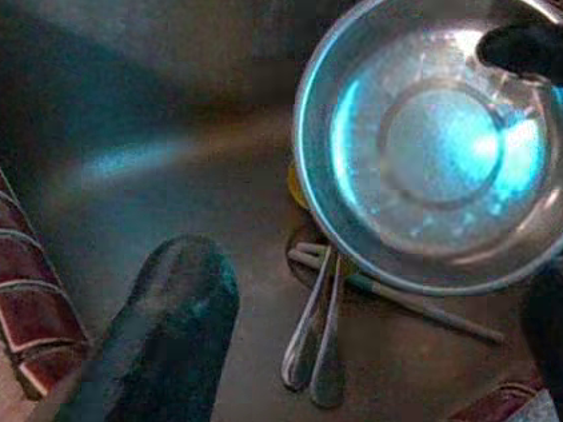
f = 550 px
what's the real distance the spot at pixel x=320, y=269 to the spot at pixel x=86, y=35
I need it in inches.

The distance is about 8.0in.

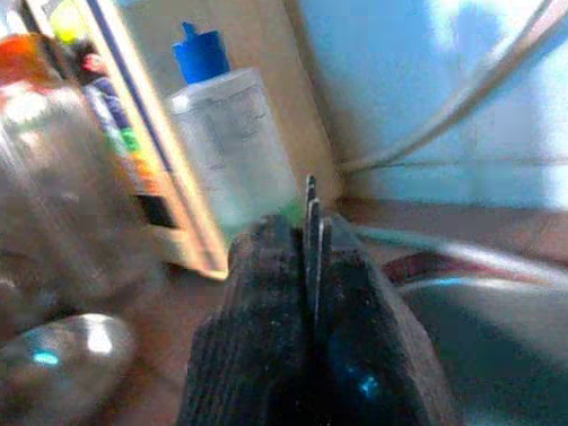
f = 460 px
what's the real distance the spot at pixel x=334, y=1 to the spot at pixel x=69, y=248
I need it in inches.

The distance is about 12.5in.

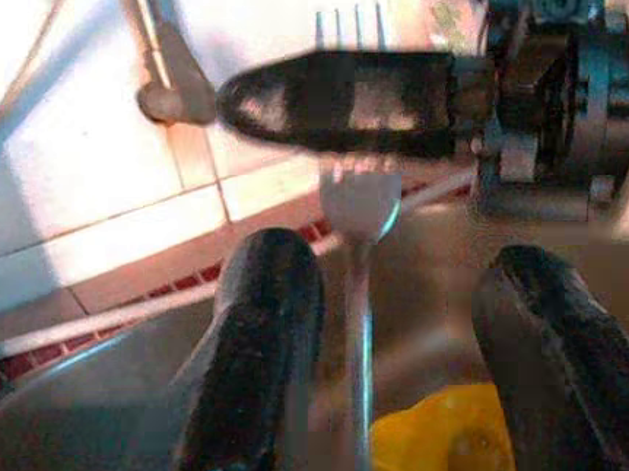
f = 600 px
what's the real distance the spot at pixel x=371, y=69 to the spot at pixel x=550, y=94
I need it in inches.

The distance is about 1.9in.

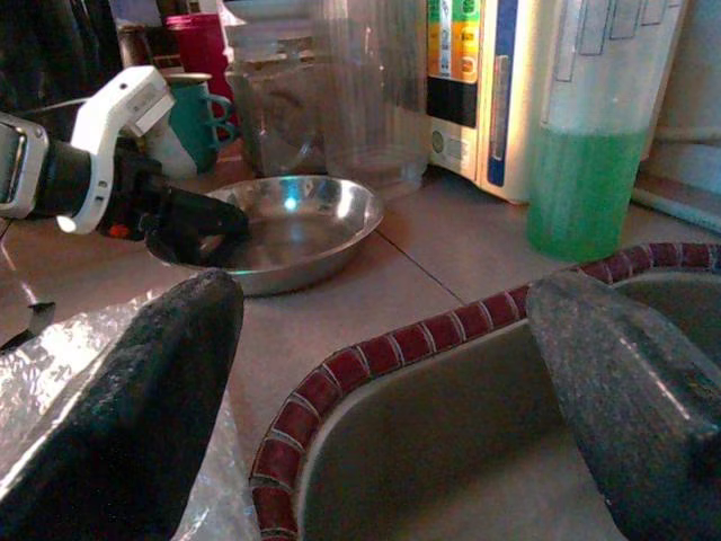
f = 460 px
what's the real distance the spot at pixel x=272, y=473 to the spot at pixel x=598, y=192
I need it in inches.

The distance is about 9.5in.

